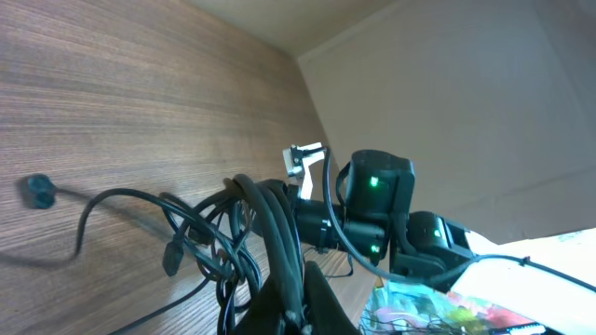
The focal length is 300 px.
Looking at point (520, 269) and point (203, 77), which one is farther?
point (203, 77)

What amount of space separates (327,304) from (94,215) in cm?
32.7

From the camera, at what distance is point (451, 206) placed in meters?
0.897

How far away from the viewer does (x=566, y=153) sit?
2.567 ft

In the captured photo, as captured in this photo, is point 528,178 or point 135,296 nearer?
point 135,296

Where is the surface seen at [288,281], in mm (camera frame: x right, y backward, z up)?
(-3, -77, -29)

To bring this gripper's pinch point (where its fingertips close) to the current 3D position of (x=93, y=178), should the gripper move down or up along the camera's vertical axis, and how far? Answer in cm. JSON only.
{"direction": "up", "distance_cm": 2.3}

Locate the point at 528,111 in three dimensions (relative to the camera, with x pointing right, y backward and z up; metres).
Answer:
(0.619, -0.805, 0.155)

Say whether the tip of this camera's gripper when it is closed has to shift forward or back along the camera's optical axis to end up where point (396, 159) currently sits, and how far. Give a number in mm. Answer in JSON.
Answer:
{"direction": "forward", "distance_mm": 238}

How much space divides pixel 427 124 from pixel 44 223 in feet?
2.967

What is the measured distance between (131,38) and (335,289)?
63.7 cm

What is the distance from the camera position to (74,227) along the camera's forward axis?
29.0 cm

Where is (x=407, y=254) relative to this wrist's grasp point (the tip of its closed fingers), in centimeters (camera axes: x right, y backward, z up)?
(11.6, -22.4, -5.8)

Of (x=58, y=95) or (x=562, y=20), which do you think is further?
(x=562, y=20)

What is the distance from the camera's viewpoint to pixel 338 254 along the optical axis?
0.785 m

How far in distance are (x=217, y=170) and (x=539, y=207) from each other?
2.814 feet

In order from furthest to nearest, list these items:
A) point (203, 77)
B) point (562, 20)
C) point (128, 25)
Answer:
point (562, 20) → point (203, 77) → point (128, 25)

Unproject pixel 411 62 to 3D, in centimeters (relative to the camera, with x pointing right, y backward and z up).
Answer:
(33.9, -90.7, 31.9)

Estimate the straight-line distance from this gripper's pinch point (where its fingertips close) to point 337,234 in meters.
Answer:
0.246

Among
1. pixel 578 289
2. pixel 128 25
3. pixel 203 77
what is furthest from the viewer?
pixel 203 77

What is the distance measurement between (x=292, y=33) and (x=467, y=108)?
1.797 ft

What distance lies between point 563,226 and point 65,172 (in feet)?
3.529

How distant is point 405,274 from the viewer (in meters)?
0.326

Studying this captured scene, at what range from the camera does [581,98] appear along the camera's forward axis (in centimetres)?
76.2

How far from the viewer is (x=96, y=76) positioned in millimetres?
365

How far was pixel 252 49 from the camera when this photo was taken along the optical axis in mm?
768

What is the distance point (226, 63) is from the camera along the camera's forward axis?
0.637 metres
